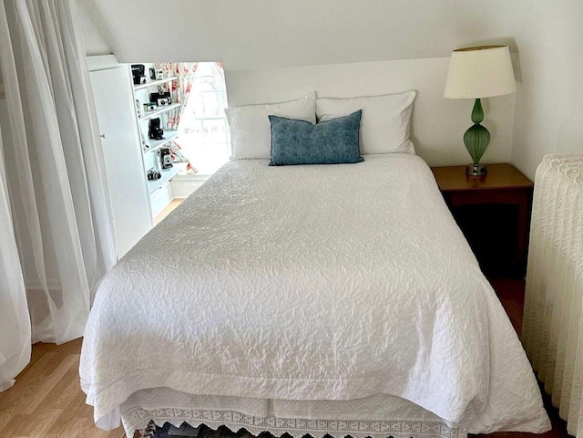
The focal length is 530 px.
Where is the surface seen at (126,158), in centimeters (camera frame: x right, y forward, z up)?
(-112, 359, 41)

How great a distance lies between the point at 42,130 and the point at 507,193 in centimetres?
239

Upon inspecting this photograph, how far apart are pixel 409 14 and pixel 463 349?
220 cm

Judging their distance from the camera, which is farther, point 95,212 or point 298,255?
point 95,212

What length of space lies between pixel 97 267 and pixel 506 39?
2.72 metres

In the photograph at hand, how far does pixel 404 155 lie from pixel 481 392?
1.84 m

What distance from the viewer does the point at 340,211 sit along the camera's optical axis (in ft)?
7.33

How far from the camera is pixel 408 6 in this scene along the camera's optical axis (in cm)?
306

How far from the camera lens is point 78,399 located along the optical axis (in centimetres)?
223

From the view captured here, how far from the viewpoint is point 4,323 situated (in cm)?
239

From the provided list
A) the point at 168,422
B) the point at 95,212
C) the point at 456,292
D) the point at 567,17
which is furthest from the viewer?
the point at 95,212

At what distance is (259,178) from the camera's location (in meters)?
2.86

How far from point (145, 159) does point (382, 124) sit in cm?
204

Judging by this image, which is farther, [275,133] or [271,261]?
[275,133]

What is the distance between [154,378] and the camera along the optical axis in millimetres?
1782

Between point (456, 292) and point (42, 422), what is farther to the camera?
point (42, 422)

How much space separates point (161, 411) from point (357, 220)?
1.01 meters

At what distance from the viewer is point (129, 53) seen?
11.6 ft

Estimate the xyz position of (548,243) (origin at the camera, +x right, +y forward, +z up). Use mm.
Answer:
(918, 1895, -86)

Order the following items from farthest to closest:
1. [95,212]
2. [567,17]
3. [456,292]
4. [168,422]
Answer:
[95,212]
[567,17]
[168,422]
[456,292]

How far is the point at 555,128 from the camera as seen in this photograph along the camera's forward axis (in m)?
2.62

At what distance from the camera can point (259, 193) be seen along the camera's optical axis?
256 centimetres

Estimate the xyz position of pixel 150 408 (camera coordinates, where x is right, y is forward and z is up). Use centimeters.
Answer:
(-49, 186, -66)
